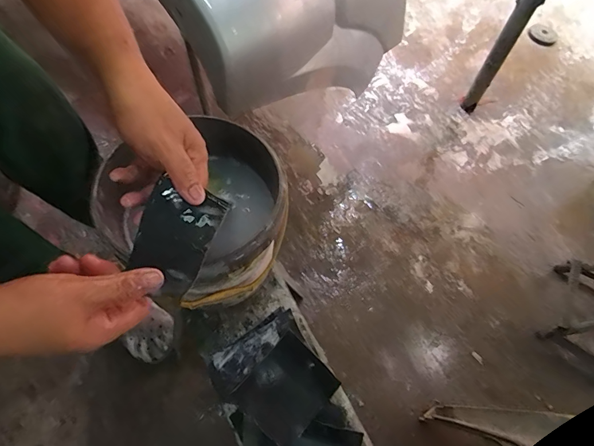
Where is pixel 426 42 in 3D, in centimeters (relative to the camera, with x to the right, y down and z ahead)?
(61.2, -84.3, 169.6)

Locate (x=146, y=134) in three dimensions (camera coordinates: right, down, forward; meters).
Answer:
(-0.125, -0.075, 0.324)

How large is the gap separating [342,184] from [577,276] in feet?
2.61

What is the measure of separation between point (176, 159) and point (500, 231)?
1.17 metres

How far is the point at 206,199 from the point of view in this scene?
35.5 cm

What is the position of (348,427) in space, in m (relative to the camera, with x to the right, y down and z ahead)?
(0.081, 0.311, 0.553)

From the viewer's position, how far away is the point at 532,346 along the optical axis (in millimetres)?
1024

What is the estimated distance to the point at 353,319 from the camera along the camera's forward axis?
1.07 m

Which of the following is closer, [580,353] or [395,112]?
[580,353]

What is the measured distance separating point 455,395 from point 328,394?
0.59m

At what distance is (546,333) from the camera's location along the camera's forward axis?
1011 millimetres

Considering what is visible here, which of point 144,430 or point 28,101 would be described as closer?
point 28,101

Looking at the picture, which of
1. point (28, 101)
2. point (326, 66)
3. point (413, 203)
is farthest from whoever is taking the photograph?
point (413, 203)

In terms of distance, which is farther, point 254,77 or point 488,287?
point 488,287

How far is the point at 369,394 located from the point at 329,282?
1.072 ft

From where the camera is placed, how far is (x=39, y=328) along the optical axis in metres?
0.28

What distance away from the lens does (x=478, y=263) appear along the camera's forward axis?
45.06 inches

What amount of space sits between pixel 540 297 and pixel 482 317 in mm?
213

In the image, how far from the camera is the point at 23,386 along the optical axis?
97.0 centimetres

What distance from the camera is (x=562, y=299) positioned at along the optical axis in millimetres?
1063

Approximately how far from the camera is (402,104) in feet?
4.85

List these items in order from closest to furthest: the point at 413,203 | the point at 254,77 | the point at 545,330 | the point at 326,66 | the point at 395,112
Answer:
the point at 254,77 < the point at 326,66 < the point at 545,330 < the point at 413,203 < the point at 395,112

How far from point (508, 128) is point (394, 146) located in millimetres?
495
